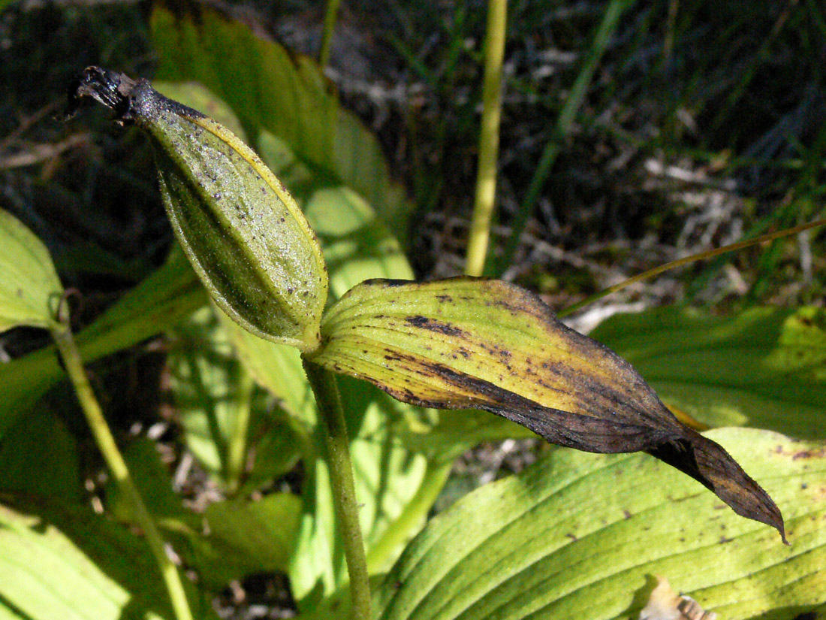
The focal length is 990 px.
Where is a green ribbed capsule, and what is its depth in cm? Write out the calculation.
Location: (226, 213)
Opposite edges: (97, 67), (318, 342)
Size in pixels = √((318 - 97)² + (342 - 67)²) = 353 px
True size ≈ 4.0 cm
Depth = focal length × true size / size in pixels = 990 × 4.0 / 353 = 11.2 cm
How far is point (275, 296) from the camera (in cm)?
11.4
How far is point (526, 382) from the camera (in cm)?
11.7
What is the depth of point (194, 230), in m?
0.112
